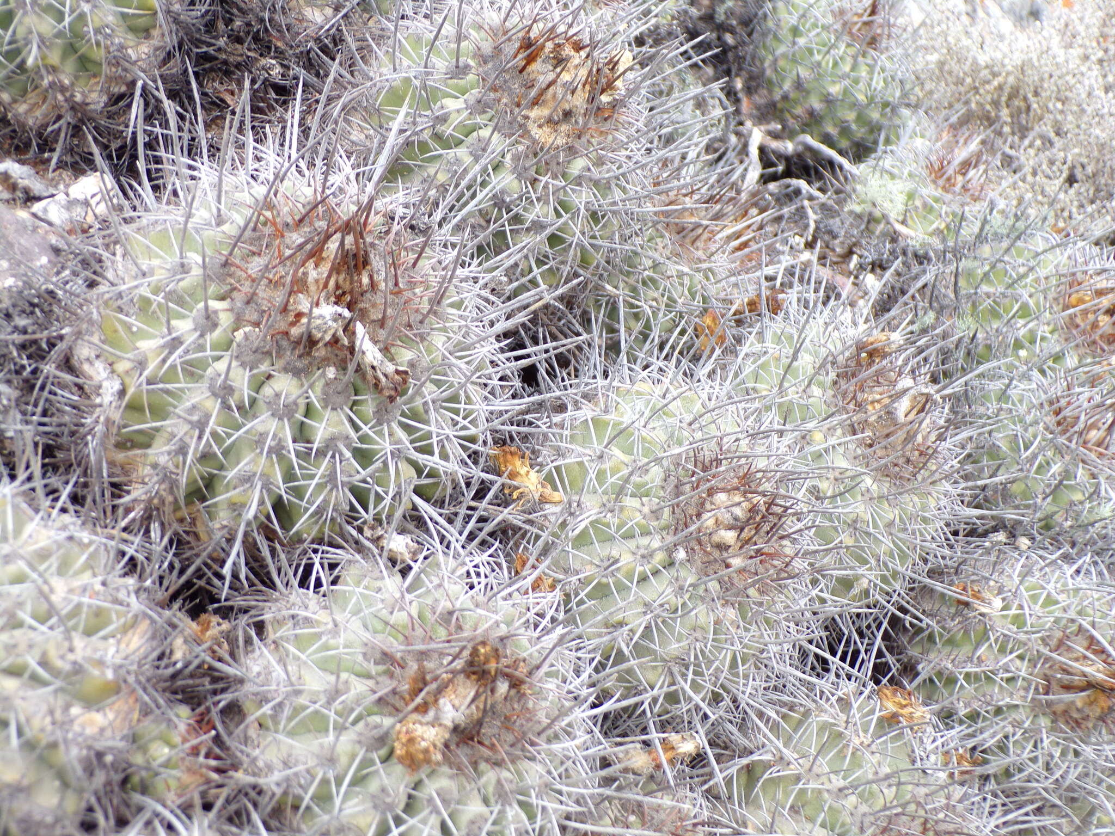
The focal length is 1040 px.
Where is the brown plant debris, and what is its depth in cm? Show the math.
Position in the image: (454, 705)
Opposite edges: (395, 757), (520, 660)
Span in pixels = √((520 − 395)² + (757 − 660)²) = 158 px
Physical span ≈ 3.2 cm
Depth = focal length × physical span ÷ span in pixels = 1040 × 3.2 ÷ 158 = 21.1 cm
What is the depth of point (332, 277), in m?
0.223
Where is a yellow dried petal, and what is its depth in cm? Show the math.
Position in the image: (522, 476)
Opposite edges: (492, 448), (555, 503)
Span in pixels = √((555 − 492)² + (503 − 448)²) = 84 px
Physical span ≈ 2.2 cm
Depth = focal length × physical span ÷ span in pixels = 1040 × 2.2 ÷ 84 = 27.2 cm
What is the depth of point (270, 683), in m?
0.214
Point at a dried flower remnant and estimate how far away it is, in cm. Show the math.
Position in the image: (735, 522)
Opposite edges: (694, 454), (772, 582)
Span in pixels = √((772 − 694)² + (582 − 454)²) = 150 px
Physical span ≈ 3.8 cm
Depth = focal length × physical span ÷ span in pixels = 1040 × 3.8 ÷ 150 = 26.3 cm
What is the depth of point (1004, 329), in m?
0.379
